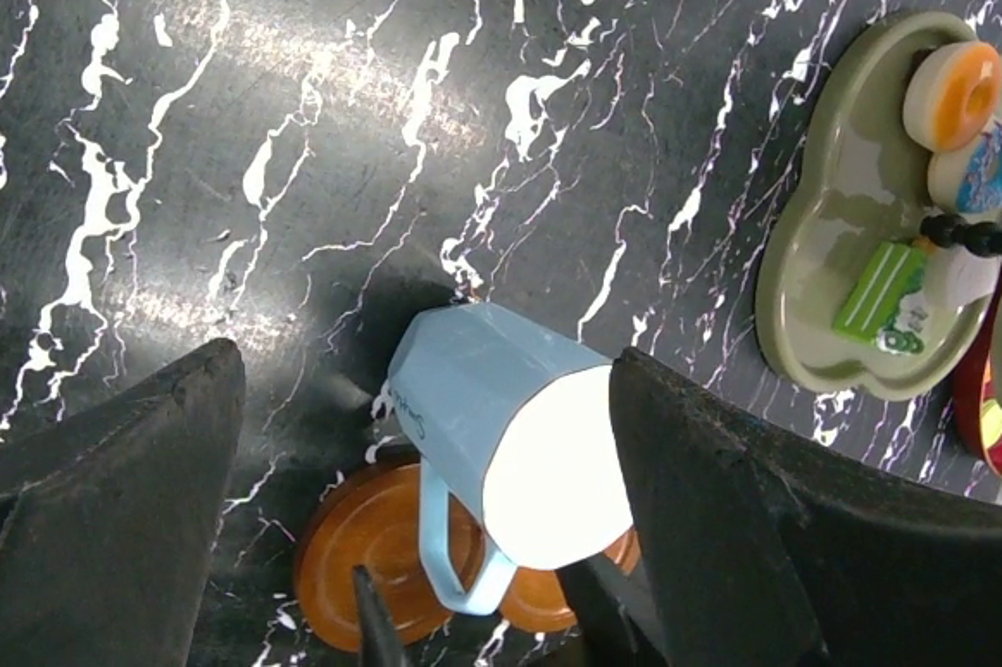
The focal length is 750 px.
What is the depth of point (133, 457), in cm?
9.4
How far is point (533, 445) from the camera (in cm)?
26.2
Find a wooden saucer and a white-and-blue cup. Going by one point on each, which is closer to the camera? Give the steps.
Wooden saucer: pixel (364, 521), depth ~ 35.9 cm
White-and-blue cup: pixel (495, 383), depth ~ 27.7 cm
Depths: 27.7 < 35.9
Answer: white-and-blue cup
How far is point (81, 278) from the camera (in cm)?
28.4
